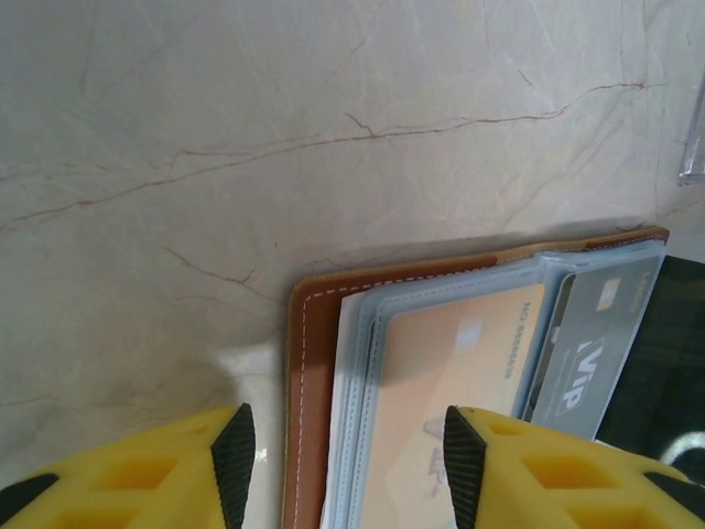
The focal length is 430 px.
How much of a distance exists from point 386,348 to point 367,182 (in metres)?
0.037

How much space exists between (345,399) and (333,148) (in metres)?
0.056

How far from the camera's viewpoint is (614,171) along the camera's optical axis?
0.138 meters

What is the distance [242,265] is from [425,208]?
1.78 inches

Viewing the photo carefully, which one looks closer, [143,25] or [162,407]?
[143,25]

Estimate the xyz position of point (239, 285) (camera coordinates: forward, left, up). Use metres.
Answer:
(0.086, 0.021, -0.004)

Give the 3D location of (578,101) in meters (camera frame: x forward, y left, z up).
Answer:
(0.117, -0.064, 0.045)

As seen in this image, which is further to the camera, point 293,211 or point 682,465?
point 682,465

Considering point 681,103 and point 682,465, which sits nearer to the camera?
point 681,103

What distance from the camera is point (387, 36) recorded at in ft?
0.269

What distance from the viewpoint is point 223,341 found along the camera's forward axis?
89 millimetres

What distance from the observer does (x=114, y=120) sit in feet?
0.213

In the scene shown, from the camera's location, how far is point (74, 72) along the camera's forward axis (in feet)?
0.198

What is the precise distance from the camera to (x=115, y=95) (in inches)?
2.51

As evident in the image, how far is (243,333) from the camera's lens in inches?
3.56

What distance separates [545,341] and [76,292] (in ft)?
0.405

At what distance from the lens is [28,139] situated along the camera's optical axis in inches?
2.39

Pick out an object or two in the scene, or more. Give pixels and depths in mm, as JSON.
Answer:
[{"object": "tan card", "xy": [463, 375], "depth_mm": 116}]
